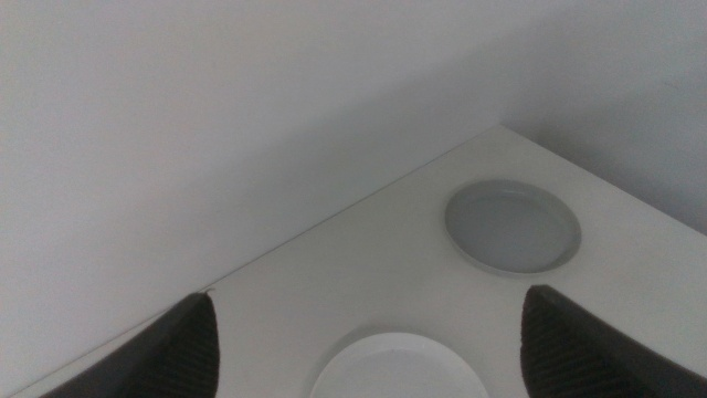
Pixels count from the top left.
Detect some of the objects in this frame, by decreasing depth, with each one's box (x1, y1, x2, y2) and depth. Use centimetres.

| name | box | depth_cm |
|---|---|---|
| gray plate | [445, 180, 581, 274] | 73.3 |
| white plate | [310, 333, 488, 398] | 60.6 |

